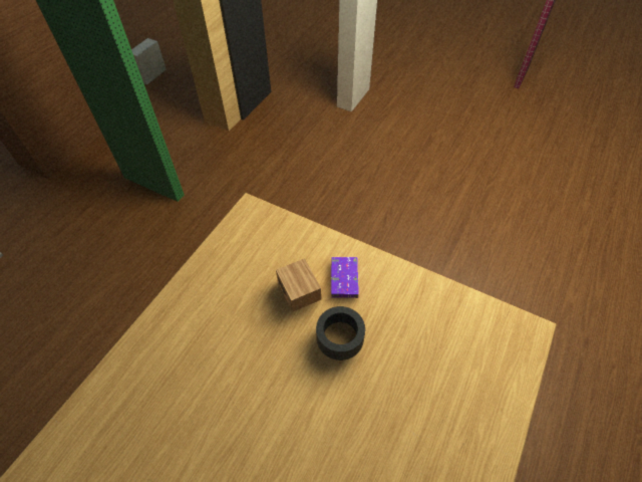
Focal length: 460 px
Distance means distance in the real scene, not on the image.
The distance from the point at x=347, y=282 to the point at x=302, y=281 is 115 mm.
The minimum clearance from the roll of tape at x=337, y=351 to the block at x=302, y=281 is 52 mm.
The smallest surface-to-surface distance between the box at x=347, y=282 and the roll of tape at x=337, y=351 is 48 mm.
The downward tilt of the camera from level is 54 degrees.
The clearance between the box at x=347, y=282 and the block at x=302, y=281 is 25 mm.
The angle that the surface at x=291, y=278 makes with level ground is 0 degrees.
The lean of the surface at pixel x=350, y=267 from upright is 90 degrees.
